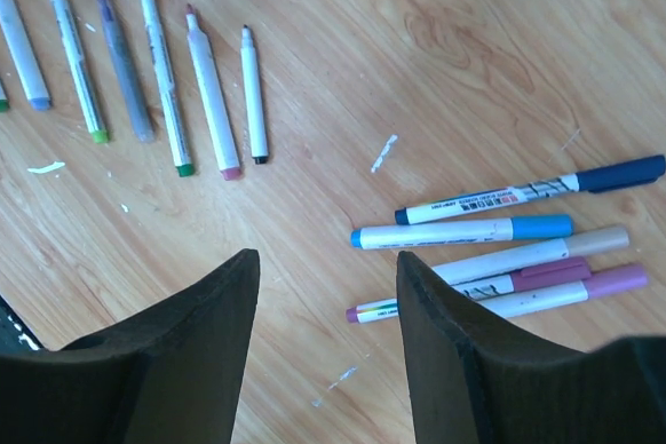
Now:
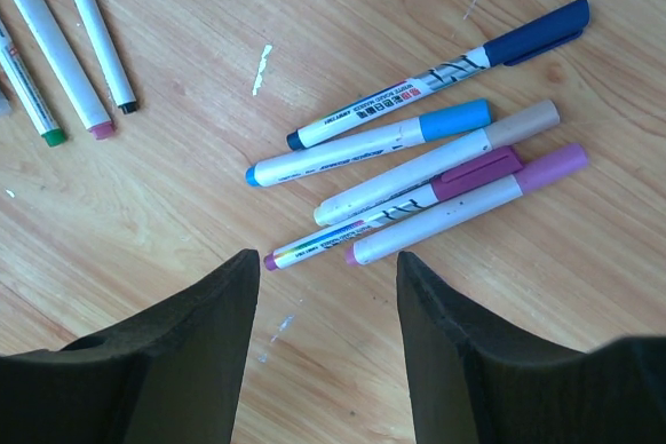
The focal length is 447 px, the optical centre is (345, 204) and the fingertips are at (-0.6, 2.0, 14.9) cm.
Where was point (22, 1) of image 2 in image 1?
[200, 60]
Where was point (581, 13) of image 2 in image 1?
[658, 165]
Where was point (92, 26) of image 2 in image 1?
[250, 90]
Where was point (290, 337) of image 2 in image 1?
[348, 387]
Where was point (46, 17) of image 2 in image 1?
[212, 75]
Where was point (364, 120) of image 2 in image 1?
[464, 212]
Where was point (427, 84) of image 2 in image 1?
[524, 194]
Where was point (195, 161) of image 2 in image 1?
[304, 215]
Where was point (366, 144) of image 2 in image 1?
[463, 232]
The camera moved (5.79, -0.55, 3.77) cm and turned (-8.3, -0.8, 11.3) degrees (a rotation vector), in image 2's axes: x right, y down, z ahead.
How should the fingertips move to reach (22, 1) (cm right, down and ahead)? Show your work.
Same point in image 1: (200, 60)
Lens distortion: small
Without the rotation = (200, 60) rotated by (8.3, 0.8, -11.3) degrees = (166, 19)
Shift in x = 166 − 22 = 144 px
Pixels from centre = 166 − 345 = -179 px
Depth = (focal length × move right − pixels from centre × move ahead) / shift = (447 × 5.79 − (-179) × 3.77) / 144 = (2588.13 − (-674.83)) / 144 = 3262.96 / 144 = 22.7 cm
Right of the camera ≈ -16.7 cm
Down from the camera ≈ -10.4 cm
Offset = (right, down, depth) − fingertips = (-16.7, -10.4, 22.7) − (-0.6, 2.0, 14.9) = (-16.1, -12.4, 7.8) cm
Would the fingertips close on that exact spot? no
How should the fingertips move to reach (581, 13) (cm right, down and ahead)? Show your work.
Same point in image 1: (658, 165)
Lens distortion: small
Without the rotation = (658, 165) rotated by (8.3, 0.8, -11.3) degrees = (657, 33)
Shift in x = 657 − 581 = 76 px
Pixels from centre = 657 − 345 = 312 px
Depth = (focal length × move right − pixels from centre × move ahead) / shift = (447 × 5.79 − 312 × 3.77) / 76 = (2588.13 − 1176.24) / 76 = 1411.89 / 76 = 18.6 cm
Right of the camera ≈ 10.0 cm
Down from the camera ≈ -8.1 cm
Offset = (right, down, depth) − fingertips = (10.0, -8.1, 18.6) − (-0.6, 2.0, 14.9) = (10.6, -10.1, 3.7) cm
Would the fingertips close on that exact spot? no
